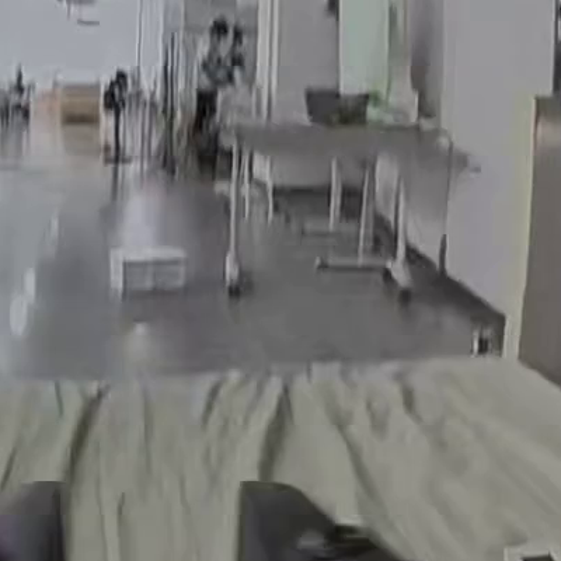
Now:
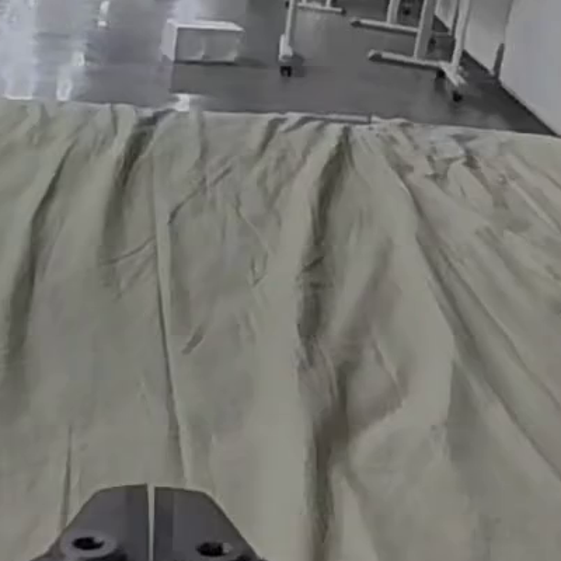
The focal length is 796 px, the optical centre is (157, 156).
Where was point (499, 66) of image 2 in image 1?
[443, 256]
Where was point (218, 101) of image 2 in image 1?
[167, 339]
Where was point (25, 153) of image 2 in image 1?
out of view
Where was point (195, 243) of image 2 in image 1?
[143, 534]
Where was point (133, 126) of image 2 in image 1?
[79, 407]
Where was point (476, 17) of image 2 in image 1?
[415, 209]
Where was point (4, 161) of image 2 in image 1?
out of view
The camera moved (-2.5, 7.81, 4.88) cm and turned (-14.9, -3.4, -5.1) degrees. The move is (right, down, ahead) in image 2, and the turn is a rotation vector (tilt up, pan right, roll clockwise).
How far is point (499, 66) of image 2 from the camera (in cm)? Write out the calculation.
Same point in image 1: (443, 256)
Lens distortion: too large to triangulate
Estimated depth ~ 337.9 cm
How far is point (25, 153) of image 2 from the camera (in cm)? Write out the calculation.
Same point in image 1: out of view, so can't triangulate
Estimated depth ~ 80.3 cm
